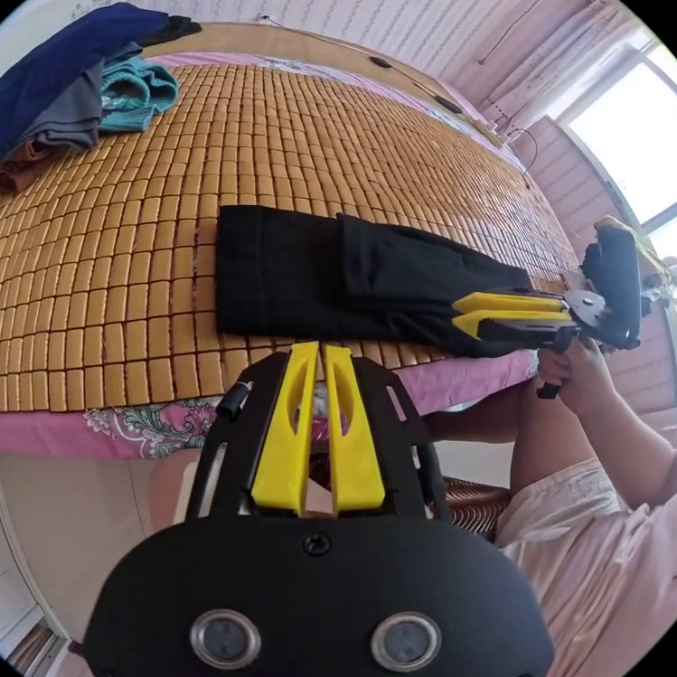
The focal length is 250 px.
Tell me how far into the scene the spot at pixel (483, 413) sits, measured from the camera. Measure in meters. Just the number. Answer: 0.82
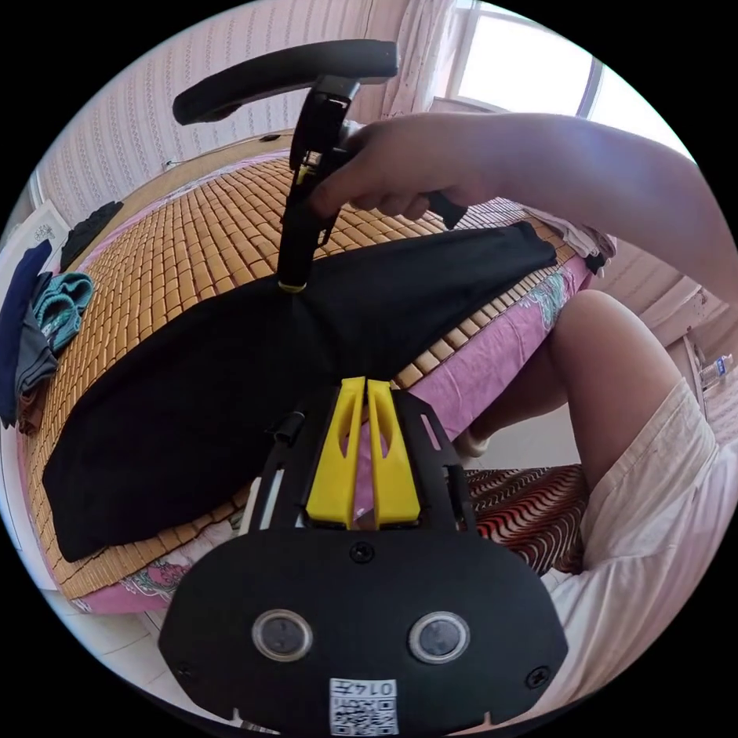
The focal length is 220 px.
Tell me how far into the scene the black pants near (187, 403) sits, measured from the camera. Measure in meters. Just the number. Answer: 0.21
